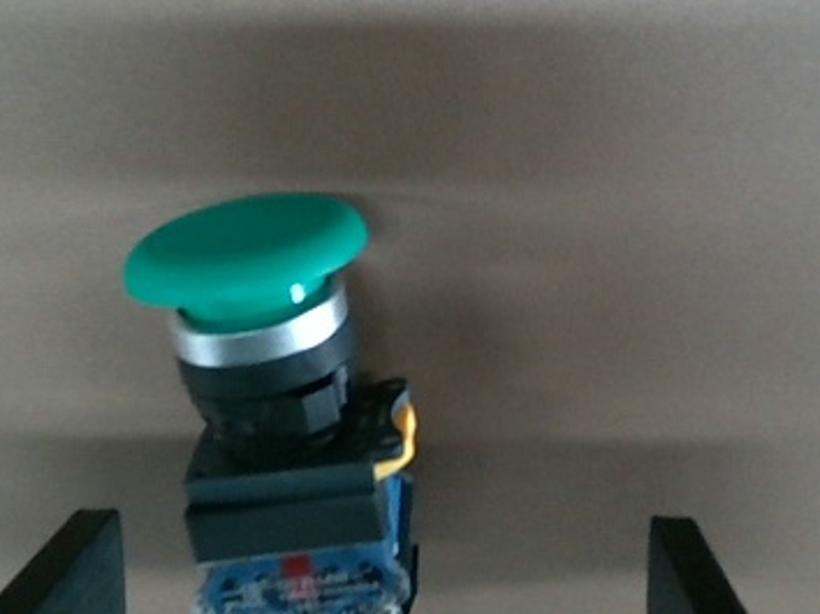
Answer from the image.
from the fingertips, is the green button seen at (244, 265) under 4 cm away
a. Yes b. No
b
